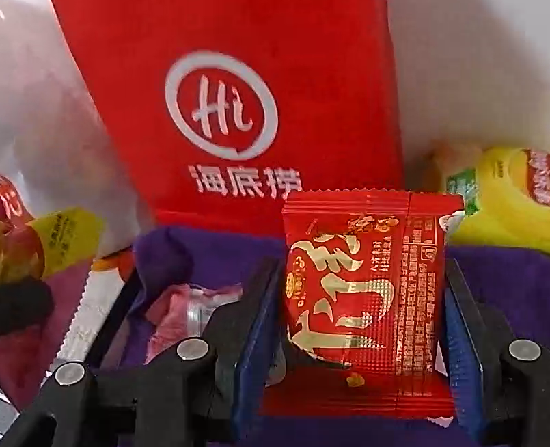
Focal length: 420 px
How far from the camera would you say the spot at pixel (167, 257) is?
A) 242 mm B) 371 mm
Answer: B
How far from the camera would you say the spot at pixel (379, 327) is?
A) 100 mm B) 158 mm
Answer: A
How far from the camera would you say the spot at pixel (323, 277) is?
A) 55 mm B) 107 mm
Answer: B
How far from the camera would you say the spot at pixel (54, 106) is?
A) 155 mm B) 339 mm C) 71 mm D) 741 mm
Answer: B
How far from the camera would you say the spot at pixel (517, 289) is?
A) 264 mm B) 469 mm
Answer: A
